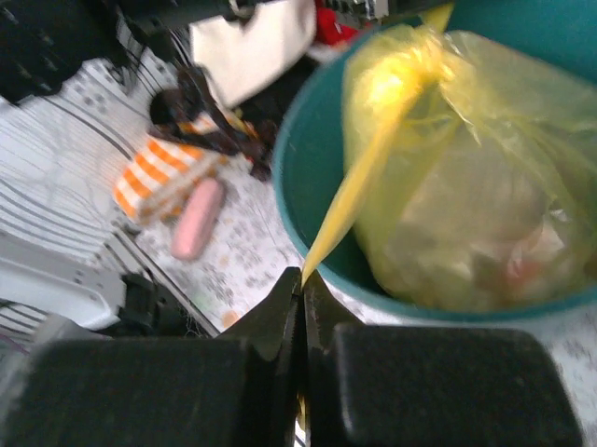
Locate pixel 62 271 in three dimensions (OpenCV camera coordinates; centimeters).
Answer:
(-29.6, 5.3, 44.8)

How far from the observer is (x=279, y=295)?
108 millimetres

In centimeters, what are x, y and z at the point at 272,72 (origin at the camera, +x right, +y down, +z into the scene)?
(-4.7, -27.2, 62.6)

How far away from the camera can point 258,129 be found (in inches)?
25.77

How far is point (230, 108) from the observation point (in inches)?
27.94

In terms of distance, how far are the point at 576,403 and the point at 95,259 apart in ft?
2.838

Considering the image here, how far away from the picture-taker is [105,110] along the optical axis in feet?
2.313

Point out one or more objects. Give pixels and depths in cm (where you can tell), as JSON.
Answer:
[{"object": "bag", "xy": [368, 177]}, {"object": "pink tube", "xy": [199, 219], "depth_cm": 67.1}]

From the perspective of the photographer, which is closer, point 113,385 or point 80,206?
point 113,385

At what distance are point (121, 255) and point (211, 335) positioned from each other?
0.329 m

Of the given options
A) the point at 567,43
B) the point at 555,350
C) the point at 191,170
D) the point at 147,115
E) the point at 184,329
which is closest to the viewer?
the point at 567,43

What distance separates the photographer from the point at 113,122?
72.4 cm

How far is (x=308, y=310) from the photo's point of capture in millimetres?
96

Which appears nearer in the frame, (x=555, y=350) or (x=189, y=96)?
(x=555, y=350)

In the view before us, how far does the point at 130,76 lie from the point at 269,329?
30.57 inches

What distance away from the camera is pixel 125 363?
3.3 centimetres

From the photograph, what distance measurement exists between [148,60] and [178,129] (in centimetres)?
15.8

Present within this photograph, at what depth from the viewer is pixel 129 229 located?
0.802 m
